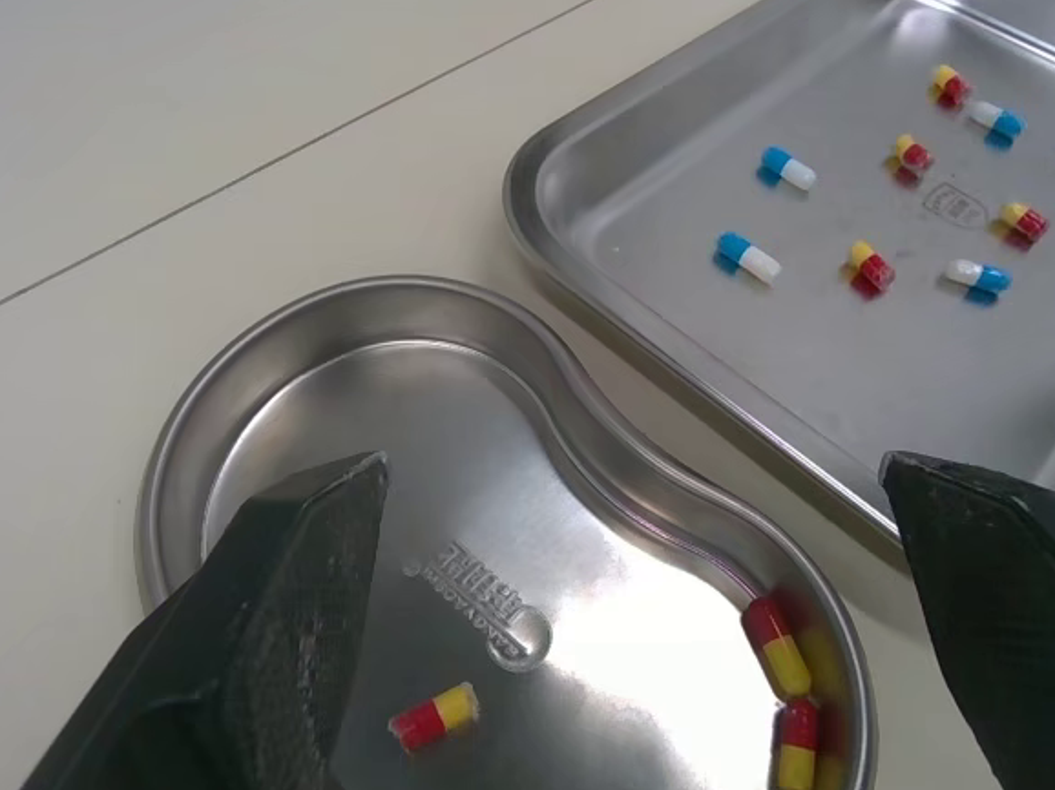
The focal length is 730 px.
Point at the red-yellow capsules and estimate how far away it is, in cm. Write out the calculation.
Position in the image: (437, 712)
Edges: (398, 738), (476, 699)
Span in the image = √((476 − 398)² + (738 − 699)²) = 87 px
Real span ≈ 1.8 cm
Depth = focal length × real span / span in the image = 730 × 1.8 / 87 = 15.1 cm
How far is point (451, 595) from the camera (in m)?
0.172
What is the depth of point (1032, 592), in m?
0.070
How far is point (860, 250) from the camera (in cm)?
24.5
